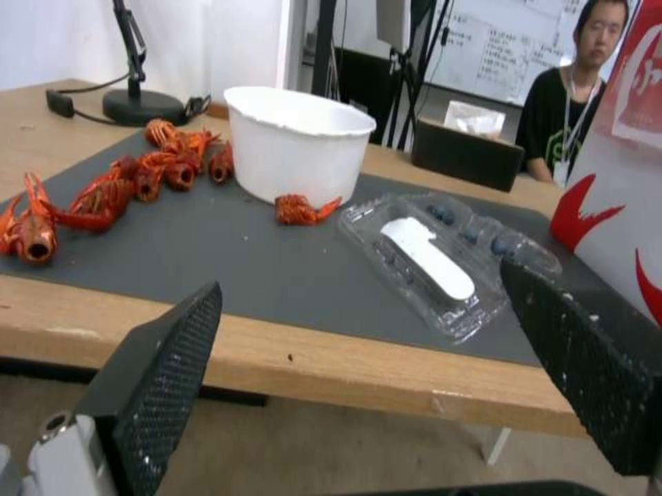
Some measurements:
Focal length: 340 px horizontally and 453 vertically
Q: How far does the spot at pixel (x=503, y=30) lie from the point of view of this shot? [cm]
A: 231.4 cm
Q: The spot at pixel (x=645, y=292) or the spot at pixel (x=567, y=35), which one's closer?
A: the spot at pixel (x=645, y=292)
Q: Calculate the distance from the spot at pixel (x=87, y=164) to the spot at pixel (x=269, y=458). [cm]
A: 83.1 cm
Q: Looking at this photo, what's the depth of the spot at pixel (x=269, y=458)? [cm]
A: 104.3 cm
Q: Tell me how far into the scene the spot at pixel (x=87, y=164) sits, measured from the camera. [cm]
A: 46.1 cm
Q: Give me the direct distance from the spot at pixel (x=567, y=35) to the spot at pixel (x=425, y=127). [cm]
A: 236.0 cm
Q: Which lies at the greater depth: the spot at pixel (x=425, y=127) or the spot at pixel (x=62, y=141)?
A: the spot at pixel (x=425, y=127)
